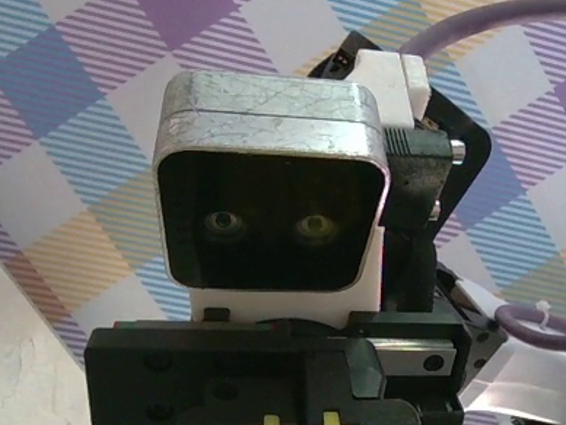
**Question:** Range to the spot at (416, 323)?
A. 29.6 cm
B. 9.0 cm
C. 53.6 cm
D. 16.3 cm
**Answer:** D

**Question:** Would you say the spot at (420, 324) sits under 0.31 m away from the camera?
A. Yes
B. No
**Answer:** A

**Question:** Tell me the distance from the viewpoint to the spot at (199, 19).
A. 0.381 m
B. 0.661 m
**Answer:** B

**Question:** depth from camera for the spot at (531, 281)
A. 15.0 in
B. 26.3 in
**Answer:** B

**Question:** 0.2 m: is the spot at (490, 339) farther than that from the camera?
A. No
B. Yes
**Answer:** B

